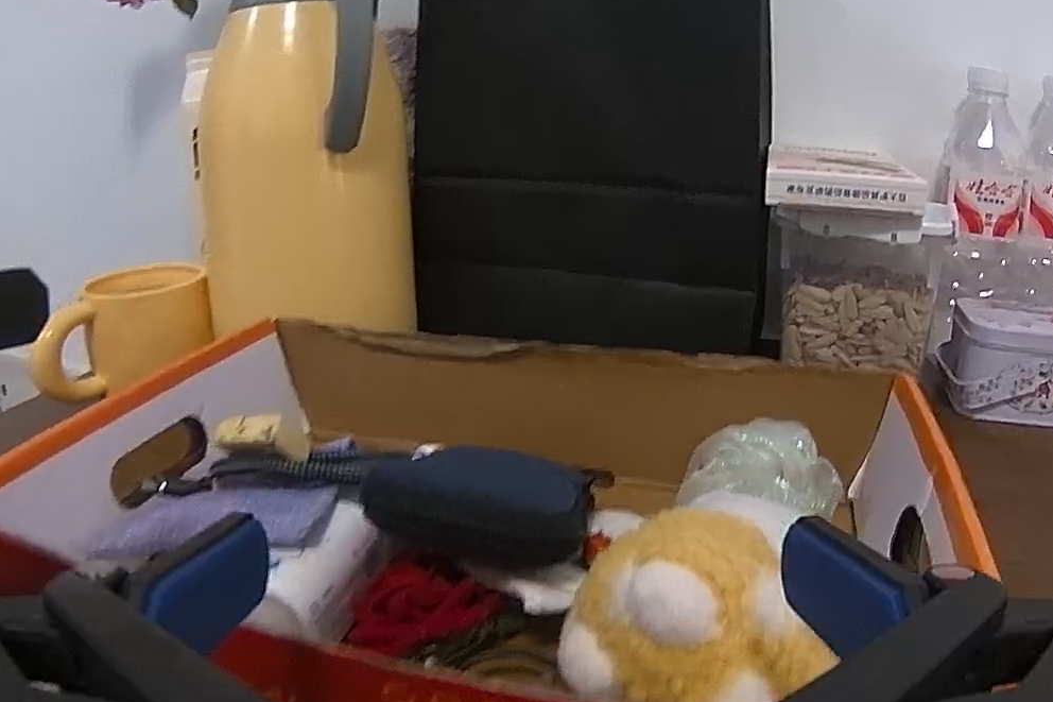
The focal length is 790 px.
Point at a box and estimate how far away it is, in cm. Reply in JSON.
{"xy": [634, 414], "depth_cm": 37.6}
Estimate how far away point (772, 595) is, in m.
0.187
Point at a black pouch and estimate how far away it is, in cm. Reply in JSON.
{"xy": [486, 506], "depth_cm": 23.9}
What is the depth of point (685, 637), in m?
0.178
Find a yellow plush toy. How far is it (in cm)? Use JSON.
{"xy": [682, 620], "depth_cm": 17.8}
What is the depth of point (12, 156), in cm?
91.7
